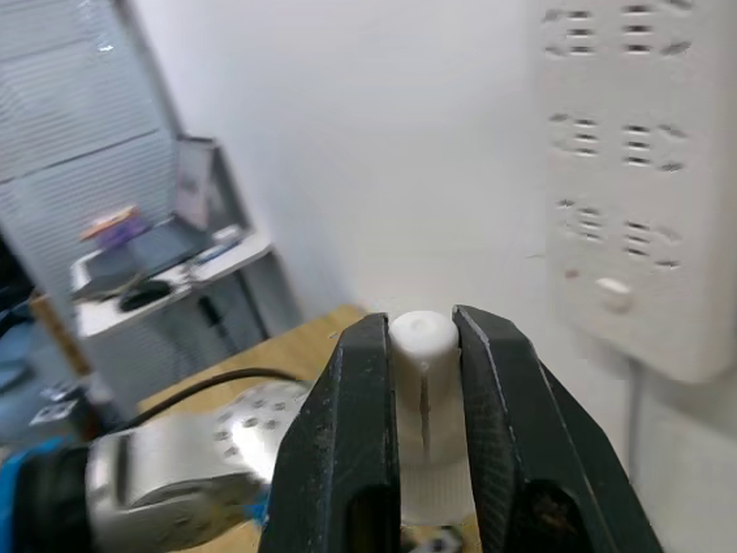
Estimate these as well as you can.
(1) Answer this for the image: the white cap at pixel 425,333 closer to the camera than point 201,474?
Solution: yep
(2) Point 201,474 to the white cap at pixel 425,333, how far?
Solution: 19.0 cm
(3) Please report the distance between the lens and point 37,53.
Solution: 110.6 cm
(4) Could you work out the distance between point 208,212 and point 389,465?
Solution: 107.4 cm
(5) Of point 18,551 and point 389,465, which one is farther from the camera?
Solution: point 18,551
